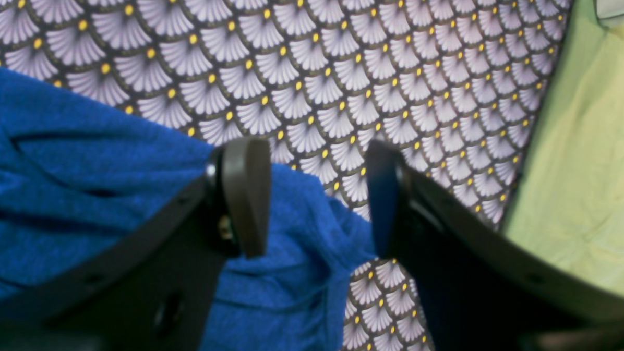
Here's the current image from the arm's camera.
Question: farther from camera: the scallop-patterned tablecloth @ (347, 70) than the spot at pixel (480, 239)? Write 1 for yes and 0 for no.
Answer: 1

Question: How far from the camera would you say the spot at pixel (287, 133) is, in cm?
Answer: 21.6

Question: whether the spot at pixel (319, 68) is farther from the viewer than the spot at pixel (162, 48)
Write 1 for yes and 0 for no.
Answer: 1

